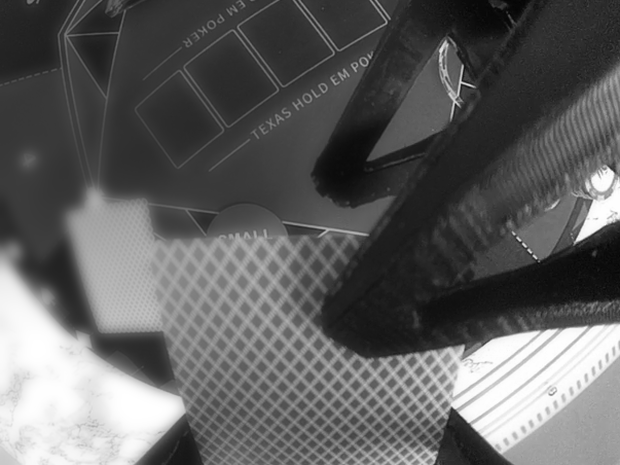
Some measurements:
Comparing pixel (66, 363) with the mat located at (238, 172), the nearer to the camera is the mat located at (238, 172).
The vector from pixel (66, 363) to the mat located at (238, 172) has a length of 21 centimeters.
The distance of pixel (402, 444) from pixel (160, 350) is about 19 centimeters.
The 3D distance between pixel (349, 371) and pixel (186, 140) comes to 16 centimeters.
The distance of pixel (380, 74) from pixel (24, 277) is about 27 centimeters.
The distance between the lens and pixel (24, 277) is 20 centimeters.
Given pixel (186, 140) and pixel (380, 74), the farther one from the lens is pixel (186, 140).
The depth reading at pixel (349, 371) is 7 centimeters.
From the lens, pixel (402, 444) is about 7 centimeters away.
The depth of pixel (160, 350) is 22 centimeters.
